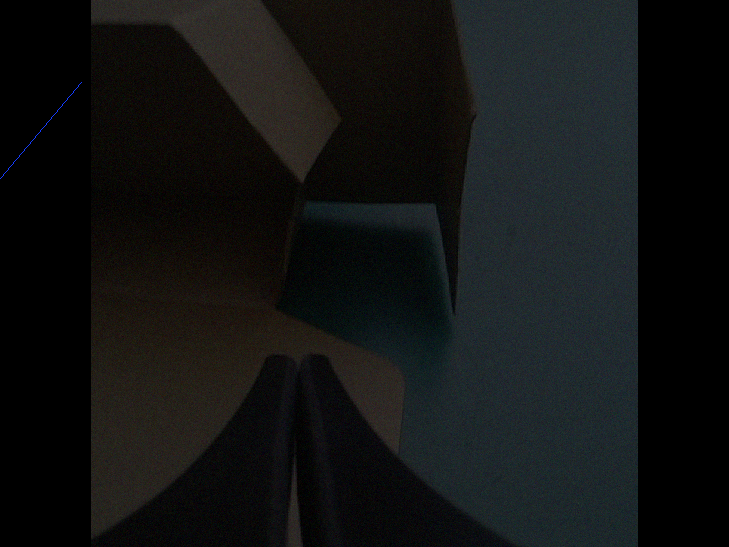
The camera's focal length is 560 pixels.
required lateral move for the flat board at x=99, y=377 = left
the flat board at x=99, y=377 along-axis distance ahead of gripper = 23.2cm
